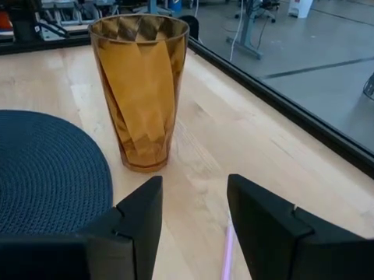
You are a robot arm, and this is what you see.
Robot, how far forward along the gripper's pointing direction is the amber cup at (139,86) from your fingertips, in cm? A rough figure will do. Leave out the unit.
13
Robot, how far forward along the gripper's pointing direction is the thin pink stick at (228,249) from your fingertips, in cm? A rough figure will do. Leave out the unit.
8
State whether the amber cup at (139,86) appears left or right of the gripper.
left
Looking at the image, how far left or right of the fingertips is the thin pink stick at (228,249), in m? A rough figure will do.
0.04 right
